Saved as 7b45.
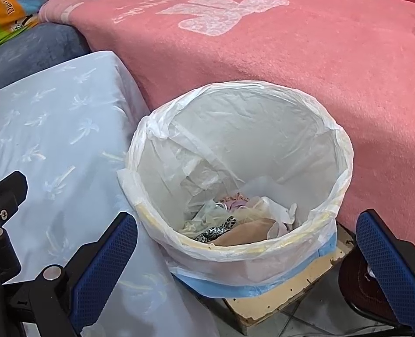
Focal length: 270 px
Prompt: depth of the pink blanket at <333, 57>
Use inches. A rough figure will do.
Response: Approximately 14 inches.

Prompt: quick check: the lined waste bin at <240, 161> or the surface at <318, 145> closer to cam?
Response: The surface at <318, 145>.

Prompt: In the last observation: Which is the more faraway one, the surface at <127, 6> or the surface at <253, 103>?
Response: The surface at <127, 6>.

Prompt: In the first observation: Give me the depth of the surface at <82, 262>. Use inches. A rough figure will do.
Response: Approximately 3 inches.

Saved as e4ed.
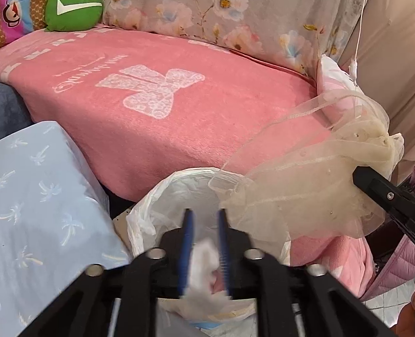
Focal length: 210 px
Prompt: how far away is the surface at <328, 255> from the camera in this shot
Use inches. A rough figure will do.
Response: Approximately 16 inches.

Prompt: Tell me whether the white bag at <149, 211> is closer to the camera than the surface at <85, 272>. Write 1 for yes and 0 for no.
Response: 0

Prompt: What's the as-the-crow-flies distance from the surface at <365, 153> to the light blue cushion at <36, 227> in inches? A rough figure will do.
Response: Approximately 16 inches.

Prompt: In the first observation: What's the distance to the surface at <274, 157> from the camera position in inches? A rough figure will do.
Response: Approximately 17 inches.

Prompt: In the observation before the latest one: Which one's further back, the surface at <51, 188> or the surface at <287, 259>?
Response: The surface at <51, 188>.

